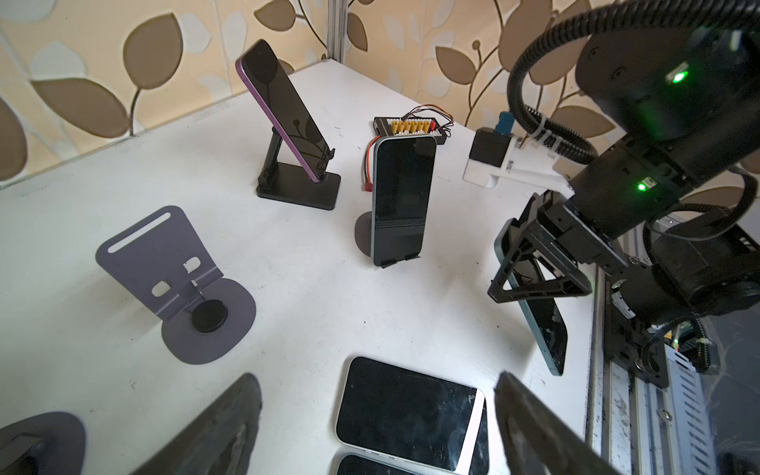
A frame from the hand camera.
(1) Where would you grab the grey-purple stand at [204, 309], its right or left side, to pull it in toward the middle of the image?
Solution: Right.
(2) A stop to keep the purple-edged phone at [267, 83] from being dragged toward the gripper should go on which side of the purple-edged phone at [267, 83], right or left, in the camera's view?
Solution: Right.
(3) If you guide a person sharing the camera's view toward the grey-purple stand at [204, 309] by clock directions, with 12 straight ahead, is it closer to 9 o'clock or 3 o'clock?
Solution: 9 o'clock.
